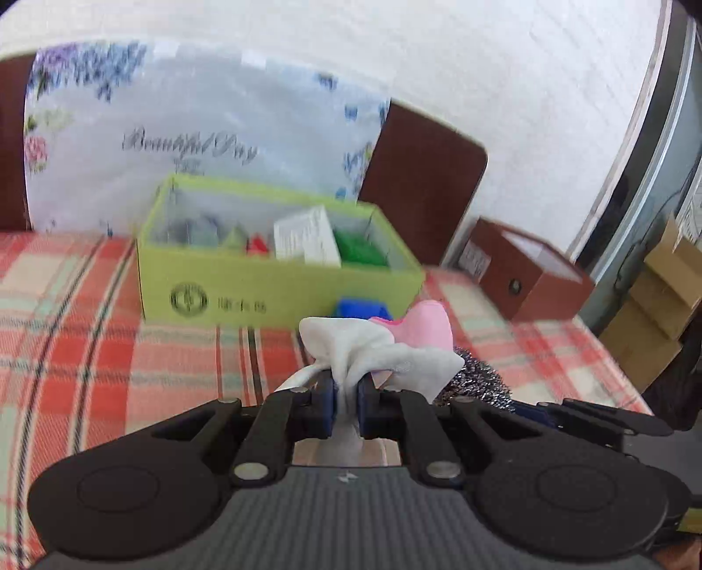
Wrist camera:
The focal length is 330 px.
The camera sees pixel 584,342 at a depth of 57.6 cm.
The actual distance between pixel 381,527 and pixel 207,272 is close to 25.2 cm.
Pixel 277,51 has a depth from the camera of 30.8 cm.
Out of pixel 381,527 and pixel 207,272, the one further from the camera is pixel 207,272.
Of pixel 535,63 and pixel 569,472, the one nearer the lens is pixel 569,472.
